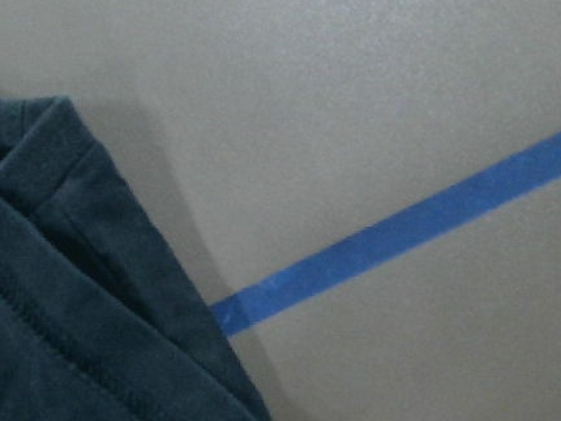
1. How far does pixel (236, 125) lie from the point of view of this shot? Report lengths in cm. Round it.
17 cm
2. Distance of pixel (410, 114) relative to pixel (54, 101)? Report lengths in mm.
97 mm
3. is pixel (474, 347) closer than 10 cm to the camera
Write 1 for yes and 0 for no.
0
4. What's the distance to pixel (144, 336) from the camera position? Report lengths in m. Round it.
0.15 m
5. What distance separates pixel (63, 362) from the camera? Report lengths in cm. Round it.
15 cm
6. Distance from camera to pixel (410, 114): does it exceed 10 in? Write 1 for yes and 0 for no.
0
